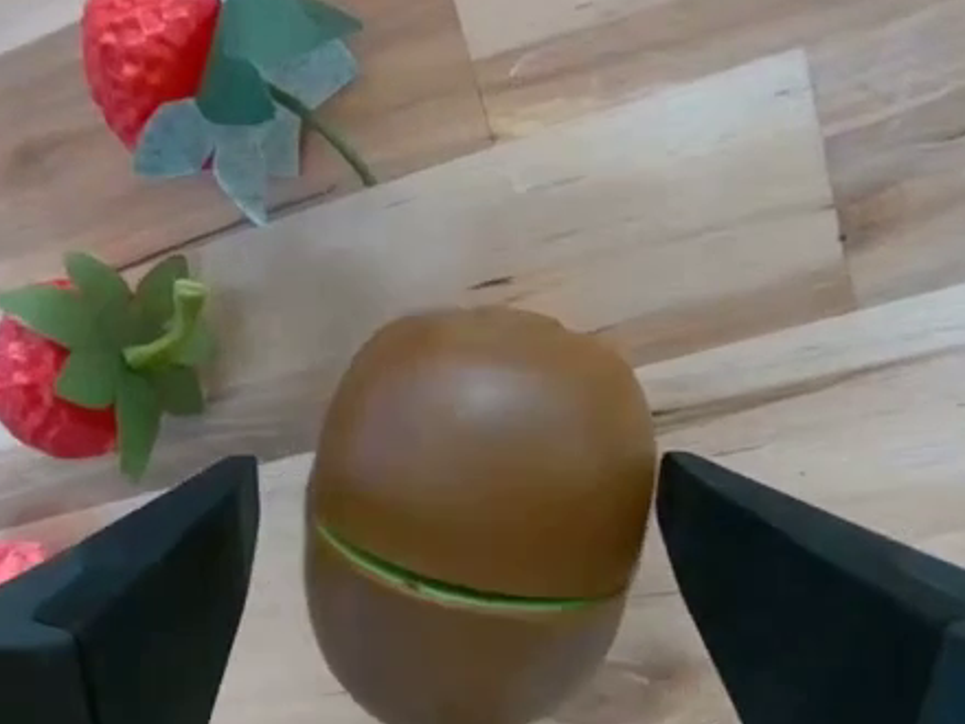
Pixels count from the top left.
### If the image is covered over from the top downward, is the brown kiwi toy hidden before the red strawberry located at 150,12?
No

### Using clock directions with 12 straight ahead, is the red strawberry located at 150,12 nearer 3 o'clock or 9 o'clock for someone behind the camera facing the same way?
9 o'clock

### Suppose the image is cut down the middle and the two halves trade places. Would the red strawberry located at 150,12 then sit in the left-hand half?
No

